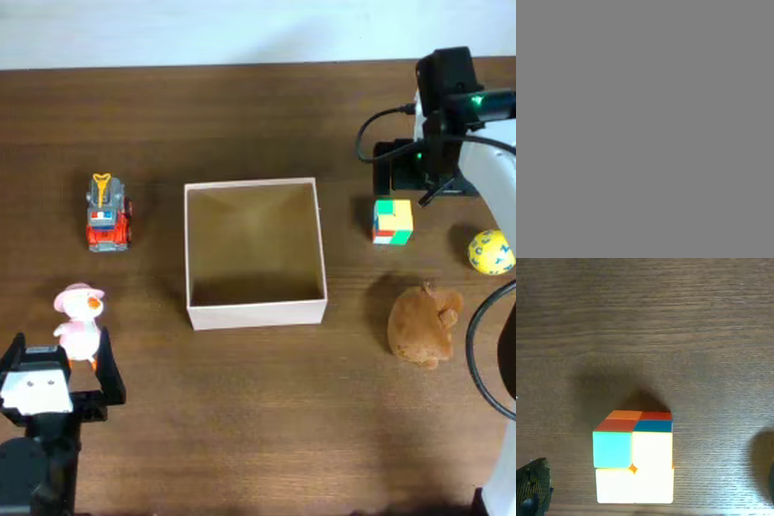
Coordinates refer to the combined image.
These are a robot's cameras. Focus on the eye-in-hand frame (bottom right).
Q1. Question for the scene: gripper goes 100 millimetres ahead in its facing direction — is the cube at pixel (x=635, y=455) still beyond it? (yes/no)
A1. no

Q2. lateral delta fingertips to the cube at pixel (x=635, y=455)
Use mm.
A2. From here, 17 millimetres left.

